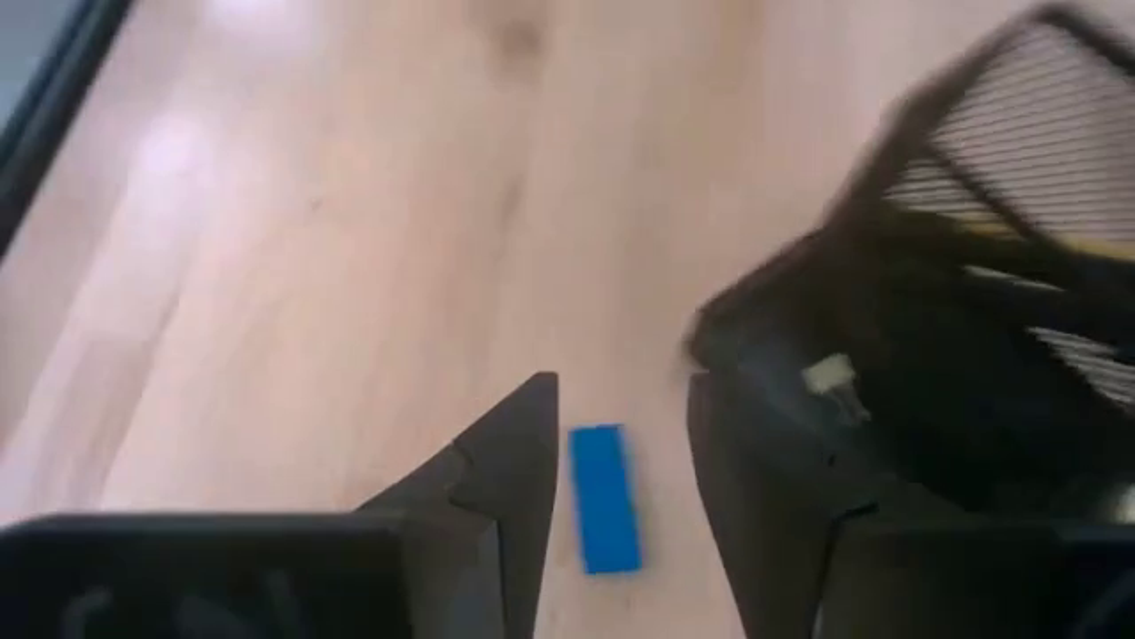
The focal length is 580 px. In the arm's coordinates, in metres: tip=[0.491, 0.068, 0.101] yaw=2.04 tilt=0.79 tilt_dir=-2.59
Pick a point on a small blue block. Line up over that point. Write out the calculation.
Small blue block: pixel (605, 497)
Going straight down, the gripper lands at: (618, 490)
Offset right in the image ≈ -0.004 m
Offset up in the image ≈ -0.003 m
Image right, in the arm's axes = (cos(yaw), sin(yaw)) = (cos(2.04), sin(2.04)) = (-0.452, 0.892)
Image up, in the arm's axes = (-sin(yaw), cos(yaw)) = (-0.892, -0.452)
Move = offset right × image right + offset up × image up = -0.004 × (-0.452, 0.892) + (-0.003) × (-0.892, -0.452) = (0.004, -0.002) m
Target = tip + move = (0.491, 0.068) + (0.004, -0.002) = (0.495, 0.066) m
Distance to move = √(0.004² + (-0.002)²) = 0.004 m
Lined up already (within 0.02 m)? 0.004 < 0.02, so yes
